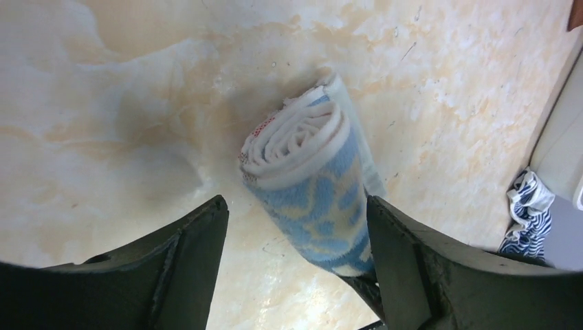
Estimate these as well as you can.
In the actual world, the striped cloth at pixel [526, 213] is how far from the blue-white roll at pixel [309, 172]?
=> The Euclidean distance from the striped cloth at pixel [526, 213] to the blue-white roll at pixel [309, 172] measures 62.1 centimeters.
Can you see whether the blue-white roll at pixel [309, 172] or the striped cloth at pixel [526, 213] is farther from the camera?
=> Of the blue-white roll at pixel [309, 172] and the striped cloth at pixel [526, 213], the more distant from the viewpoint is the striped cloth.
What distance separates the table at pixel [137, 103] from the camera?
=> The camera sees the table at pixel [137, 103] at a depth of 12.8 centimeters.
